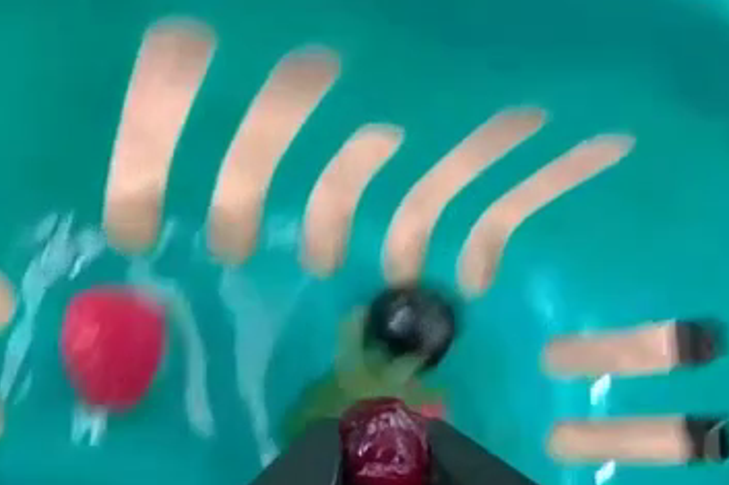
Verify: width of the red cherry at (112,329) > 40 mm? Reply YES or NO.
NO
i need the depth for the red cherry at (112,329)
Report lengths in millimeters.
149 mm
